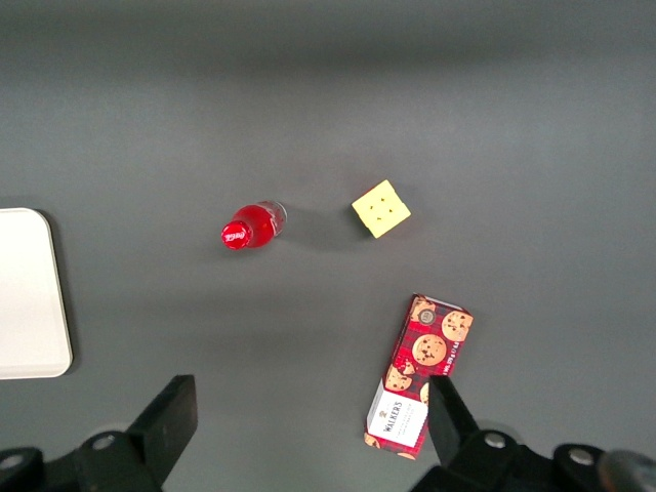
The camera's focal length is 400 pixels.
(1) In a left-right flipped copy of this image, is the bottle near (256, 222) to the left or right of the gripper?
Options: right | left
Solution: right
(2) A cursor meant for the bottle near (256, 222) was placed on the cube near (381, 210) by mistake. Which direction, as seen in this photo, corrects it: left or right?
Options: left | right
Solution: left
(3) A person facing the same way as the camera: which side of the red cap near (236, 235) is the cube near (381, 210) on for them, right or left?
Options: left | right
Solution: right
